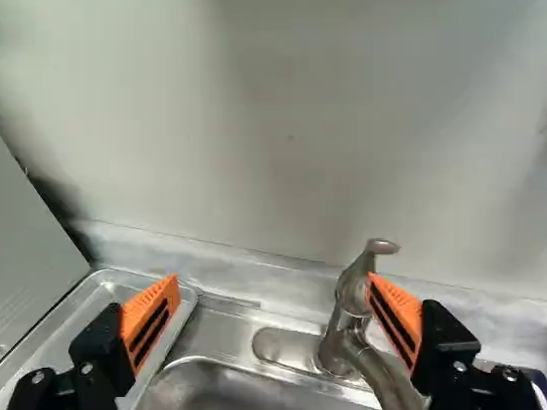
Q: depth of the spot at pixel <171, 153>
A rough figure will do.
A: 344 mm
Q: Of the faucet at pixel <344, 327> and the spot at pixel <291, 241>, which is a longer way from the camera?
A: the spot at pixel <291, 241>
Q: Give an estimate of the distance between the spot at pixel <297, 257> and the faucet at pixel <344, 327>. A rough figure will do.
A: 148 mm
